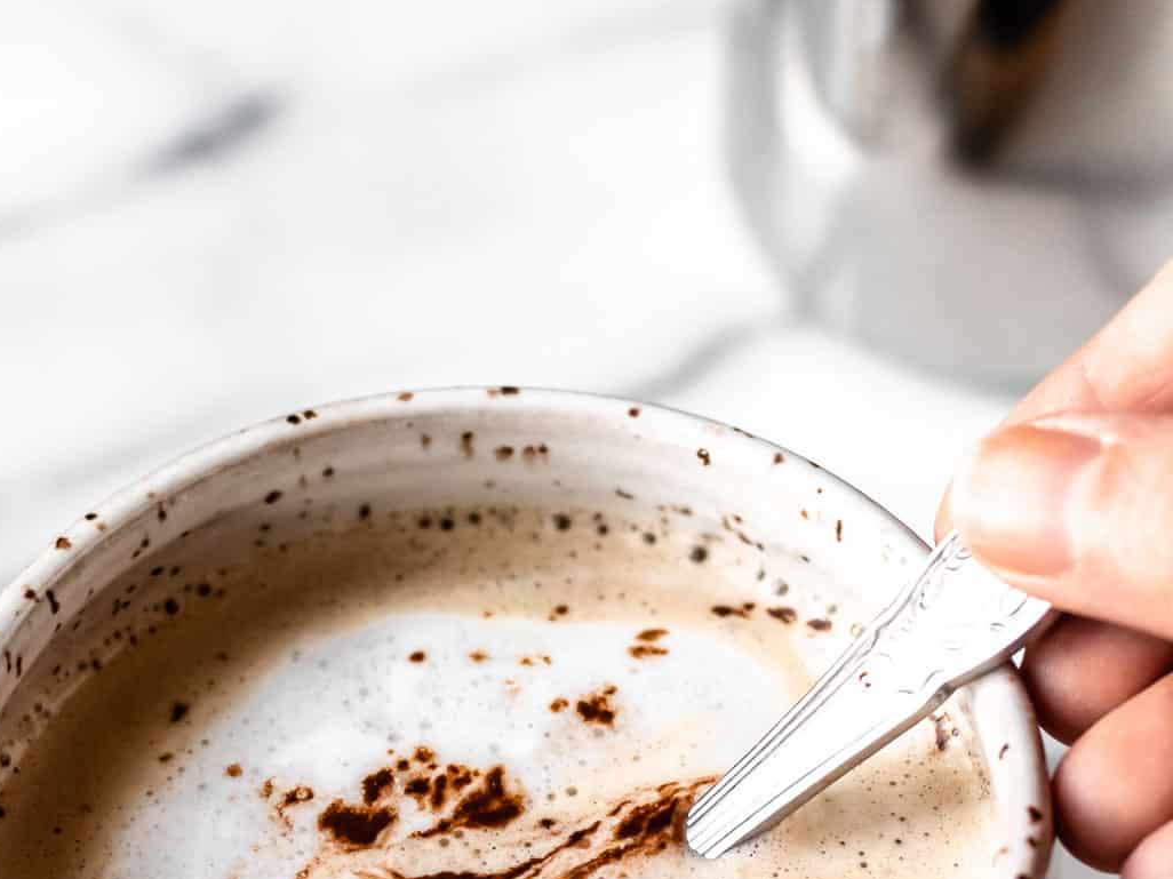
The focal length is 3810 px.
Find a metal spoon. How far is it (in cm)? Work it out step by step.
Pixel: (874, 694)
Edge pixels: (692, 846), (1005, 583)
Size in the image = sqrt((1005 - 692)^2 + (846 - 583)^2) = 409 px
Physical size ≈ 3.3 cm
Depth = focal length * physical size / size in the image = 3810 * 3.3 / 409 = 30.7 cm
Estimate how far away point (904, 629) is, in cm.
30.7
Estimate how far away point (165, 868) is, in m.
0.317
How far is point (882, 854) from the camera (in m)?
0.314
